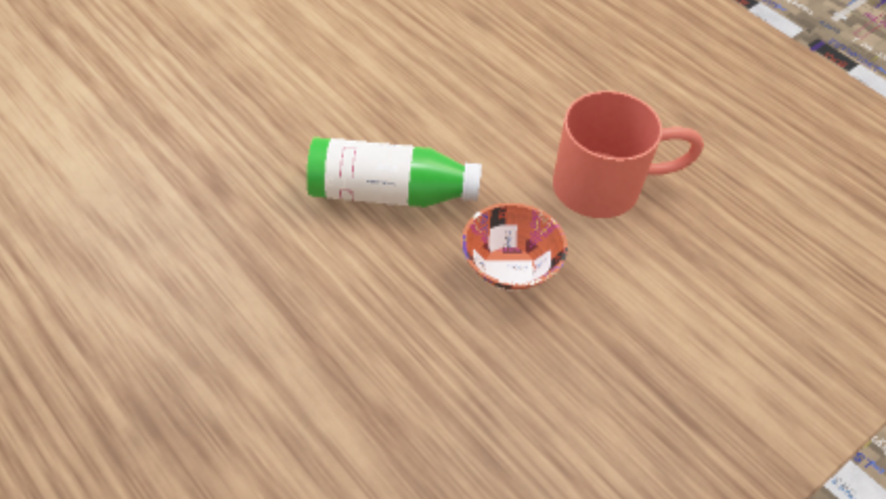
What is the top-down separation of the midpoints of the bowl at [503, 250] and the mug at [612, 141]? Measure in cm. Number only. 12.0
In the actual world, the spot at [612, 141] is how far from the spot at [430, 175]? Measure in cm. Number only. 17.2
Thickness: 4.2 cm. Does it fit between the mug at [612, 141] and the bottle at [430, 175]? yep
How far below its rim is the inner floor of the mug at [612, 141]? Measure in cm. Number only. 6.7
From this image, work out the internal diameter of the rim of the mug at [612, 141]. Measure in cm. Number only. 7.3
